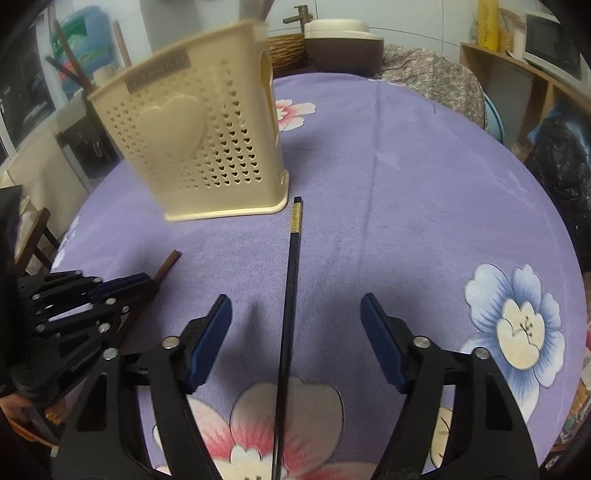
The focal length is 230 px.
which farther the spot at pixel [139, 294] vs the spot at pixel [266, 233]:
The spot at pixel [266, 233].
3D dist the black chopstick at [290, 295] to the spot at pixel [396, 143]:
225 millimeters.
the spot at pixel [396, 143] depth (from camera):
247 millimeters.
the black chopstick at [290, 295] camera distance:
149 millimeters.
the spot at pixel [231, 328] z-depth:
141 millimeters.
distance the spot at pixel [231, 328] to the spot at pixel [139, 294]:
78 millimeters.
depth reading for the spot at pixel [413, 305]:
134 millimeters.
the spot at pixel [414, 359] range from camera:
65 millimeters.
